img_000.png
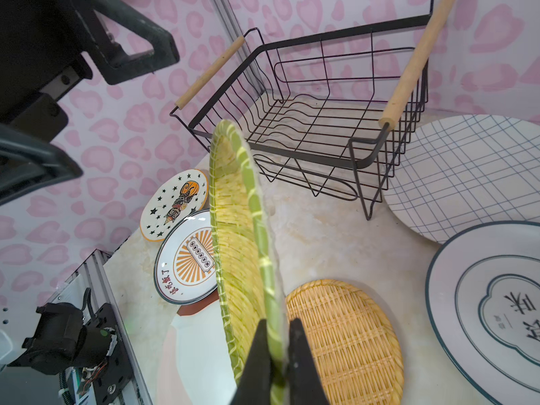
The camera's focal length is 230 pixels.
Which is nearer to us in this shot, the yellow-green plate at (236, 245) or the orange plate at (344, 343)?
the yellow-green plate
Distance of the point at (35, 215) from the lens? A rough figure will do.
23 inches
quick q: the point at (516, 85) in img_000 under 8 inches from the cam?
nope
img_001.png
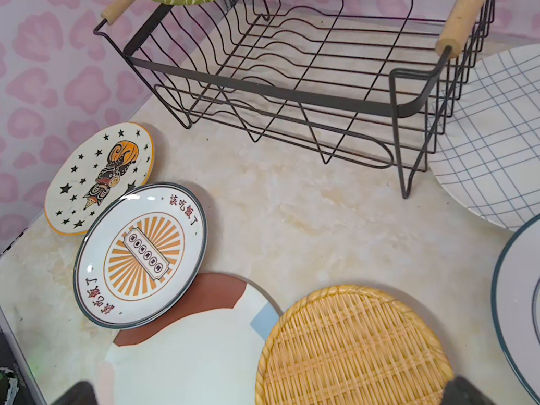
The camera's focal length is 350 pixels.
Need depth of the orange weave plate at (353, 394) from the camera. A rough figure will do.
13 inches
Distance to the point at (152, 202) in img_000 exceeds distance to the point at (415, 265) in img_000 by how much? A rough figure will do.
14 inches
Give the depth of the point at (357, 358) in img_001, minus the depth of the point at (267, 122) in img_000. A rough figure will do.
-14 inches
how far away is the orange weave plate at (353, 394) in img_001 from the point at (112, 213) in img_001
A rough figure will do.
16 inches
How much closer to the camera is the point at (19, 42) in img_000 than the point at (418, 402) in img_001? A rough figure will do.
6 inches
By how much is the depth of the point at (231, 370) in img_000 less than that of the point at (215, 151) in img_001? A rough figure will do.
8 inches
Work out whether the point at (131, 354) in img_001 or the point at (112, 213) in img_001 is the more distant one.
the point at (112, 213) in img_001
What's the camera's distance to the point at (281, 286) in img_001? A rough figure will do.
16 inches
